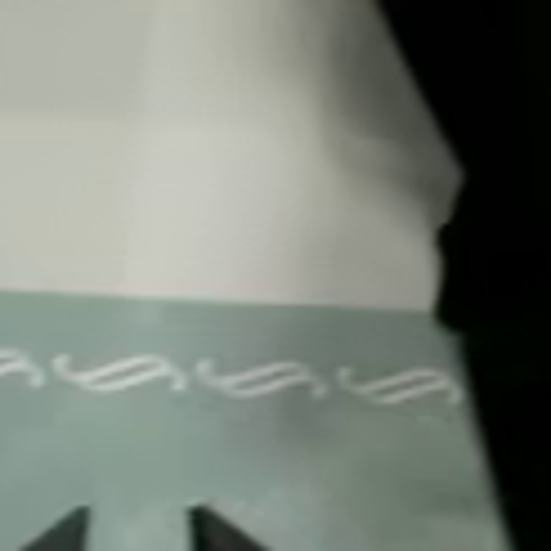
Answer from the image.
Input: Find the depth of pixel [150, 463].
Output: 26.3 centimeters.
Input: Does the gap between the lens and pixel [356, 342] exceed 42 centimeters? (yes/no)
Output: No.
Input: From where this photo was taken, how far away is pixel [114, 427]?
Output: 25.9 centimeters.
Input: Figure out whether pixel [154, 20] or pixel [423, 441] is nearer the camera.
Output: Pixel [154, 20].
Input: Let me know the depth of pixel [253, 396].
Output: 26.6 centimeters.
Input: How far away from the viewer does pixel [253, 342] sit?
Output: 26.3 centimeters.
